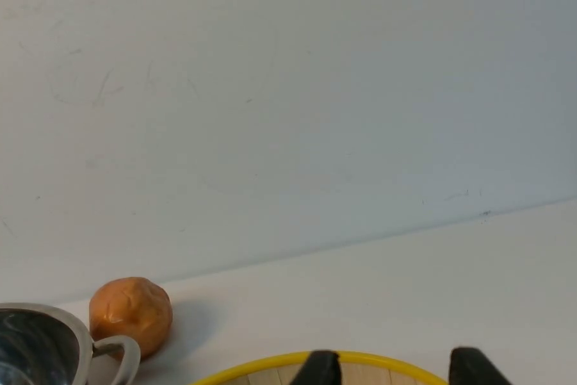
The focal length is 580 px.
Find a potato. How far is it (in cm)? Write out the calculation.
Position in the image: (129, 306)
Edges: (92, 298), (169, 328)
Size in pixels = sqrt((169 - 92)**2 + (328 - 298)**2) = 83 px
Actual size ~ 6.4 cm
Distance = focal length * actual size / size in pixels = 580 * 6.4 / 83 = 44.7 cm
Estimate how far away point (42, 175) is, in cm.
53.8
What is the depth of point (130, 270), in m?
0.59
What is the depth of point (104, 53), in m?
0.50
